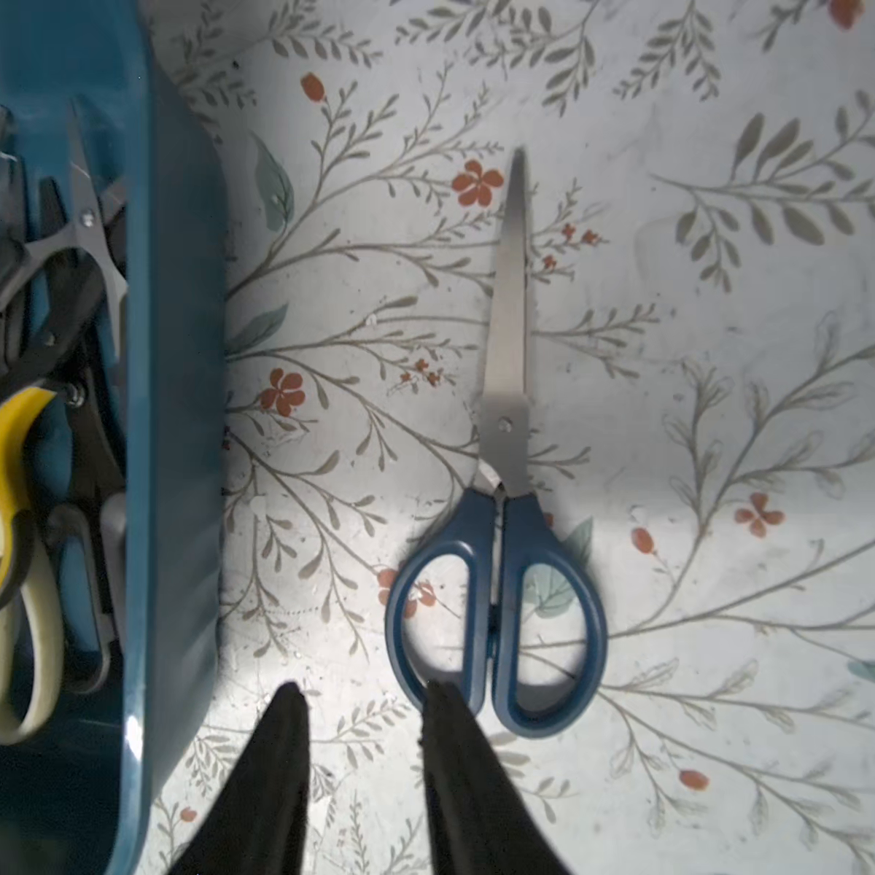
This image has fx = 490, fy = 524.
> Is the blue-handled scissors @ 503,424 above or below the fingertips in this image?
Above
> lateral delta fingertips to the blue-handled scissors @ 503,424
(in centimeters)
Right 4.1 cm
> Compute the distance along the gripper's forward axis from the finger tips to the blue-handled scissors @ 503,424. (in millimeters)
79 mm
